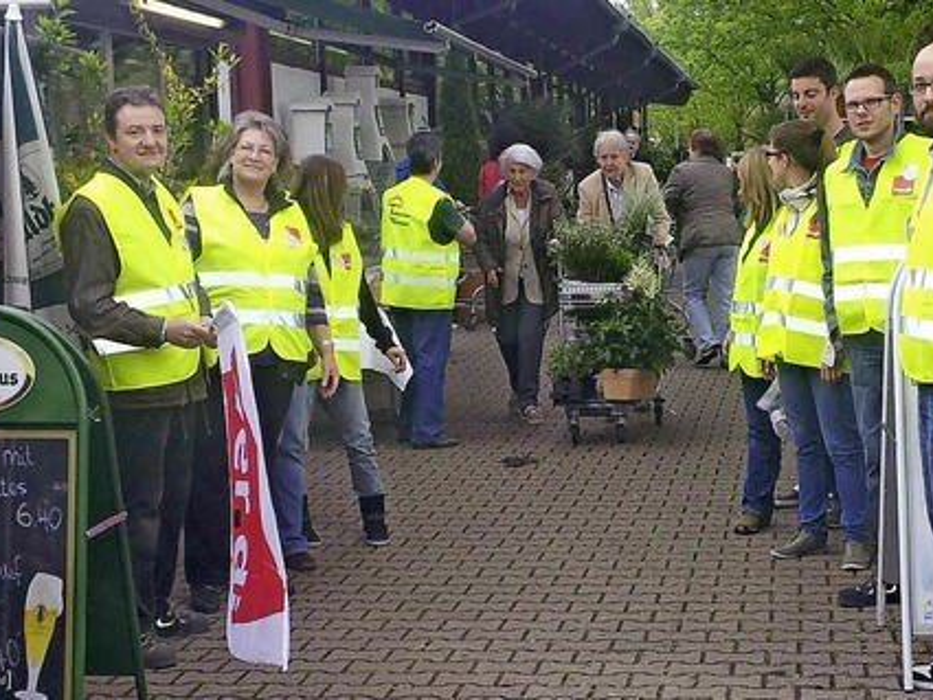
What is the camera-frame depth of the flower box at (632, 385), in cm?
1100.8
